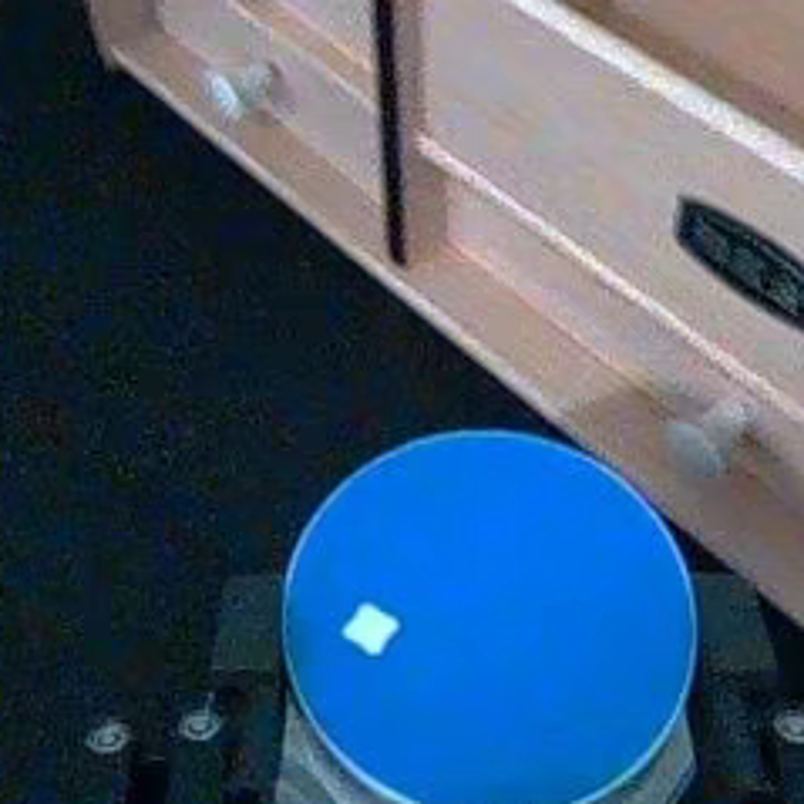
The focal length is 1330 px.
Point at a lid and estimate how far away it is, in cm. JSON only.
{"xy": [489, 603], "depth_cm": 15.2}
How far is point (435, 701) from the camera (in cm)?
14.6
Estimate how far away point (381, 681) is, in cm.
14.7
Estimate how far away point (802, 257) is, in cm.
19.9
